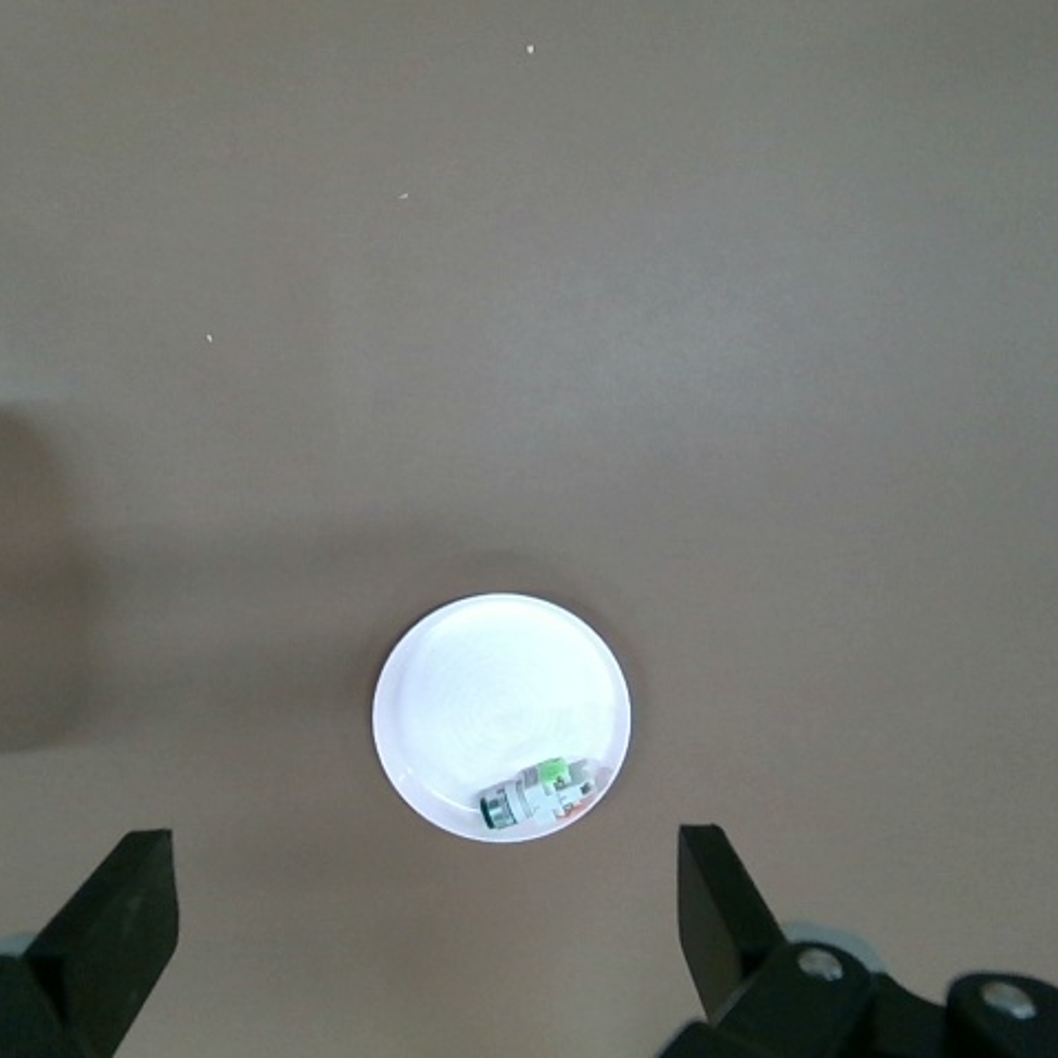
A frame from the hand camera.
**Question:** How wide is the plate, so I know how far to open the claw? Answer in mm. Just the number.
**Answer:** 184

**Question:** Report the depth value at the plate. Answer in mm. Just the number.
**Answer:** 619

